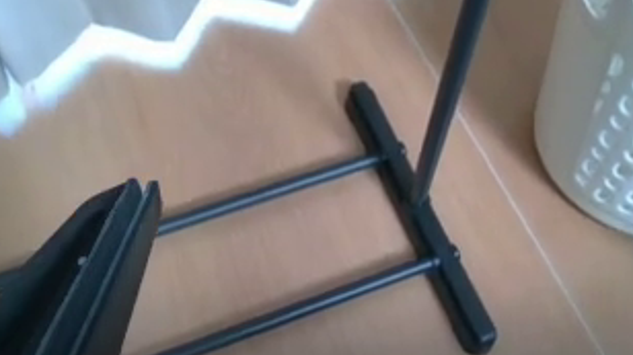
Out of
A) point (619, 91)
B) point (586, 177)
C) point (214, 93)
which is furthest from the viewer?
point (214, 93)

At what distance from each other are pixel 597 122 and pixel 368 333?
35.7 cm

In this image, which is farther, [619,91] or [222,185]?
[222,185]

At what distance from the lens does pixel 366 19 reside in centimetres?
106.5

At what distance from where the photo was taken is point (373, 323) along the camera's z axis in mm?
803

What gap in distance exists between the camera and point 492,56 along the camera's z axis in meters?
1.028

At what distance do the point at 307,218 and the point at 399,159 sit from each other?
145 millimetres

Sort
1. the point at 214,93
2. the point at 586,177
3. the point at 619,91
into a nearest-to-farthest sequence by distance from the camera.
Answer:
the point at 619,91 → the point at 586,177 → the point at 214,93

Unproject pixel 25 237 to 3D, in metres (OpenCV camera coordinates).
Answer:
(-0.363, 0.076, 0.856)

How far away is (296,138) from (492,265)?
317 millimetres

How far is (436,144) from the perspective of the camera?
72.1 cm

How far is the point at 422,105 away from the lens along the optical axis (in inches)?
38.38

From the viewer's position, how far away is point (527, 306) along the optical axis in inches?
32.12

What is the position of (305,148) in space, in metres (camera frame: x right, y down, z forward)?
(-0.014, -0.038, 0.934)

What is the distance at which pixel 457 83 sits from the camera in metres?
0.632

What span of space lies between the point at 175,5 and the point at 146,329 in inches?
18.43

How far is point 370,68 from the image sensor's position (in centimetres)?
101.2

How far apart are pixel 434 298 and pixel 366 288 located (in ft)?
0.286

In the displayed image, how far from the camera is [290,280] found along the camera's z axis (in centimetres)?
83.2

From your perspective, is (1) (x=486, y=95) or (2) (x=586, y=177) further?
(1) (x=486, y=95)

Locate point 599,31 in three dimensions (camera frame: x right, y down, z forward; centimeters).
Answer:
(27.9, -14.3, 65.9)

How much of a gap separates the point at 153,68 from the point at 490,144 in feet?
1.630

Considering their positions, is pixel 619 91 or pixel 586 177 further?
pixel 586 177
